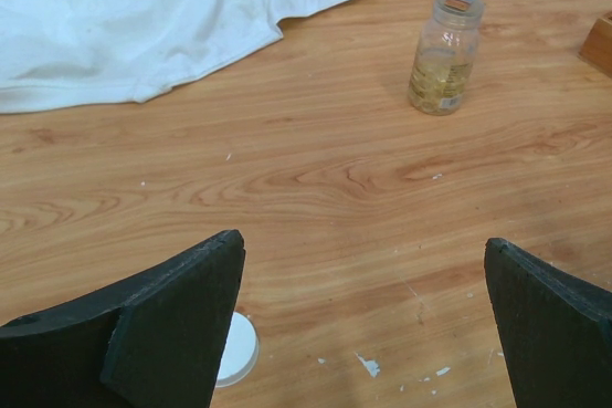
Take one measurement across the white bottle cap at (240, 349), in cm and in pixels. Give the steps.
Physical span ≈ 3.4 cm
Opposite edges: (232, 384), (248, 321)
Apparent span = √((248 - 232)² + (384 - 321)²) = 65 px
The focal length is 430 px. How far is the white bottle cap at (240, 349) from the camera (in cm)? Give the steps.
Distance = focal length × physical span / apparent span = 430 × 3.4 / 65 = 22.5 cm
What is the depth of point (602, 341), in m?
0.07
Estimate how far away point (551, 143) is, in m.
0.39
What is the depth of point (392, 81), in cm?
42.3
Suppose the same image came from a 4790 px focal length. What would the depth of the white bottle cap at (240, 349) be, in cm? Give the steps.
Distance = focal length × physical span / apparent span = 4790 × 3.4 / 65 = 250.6 cm
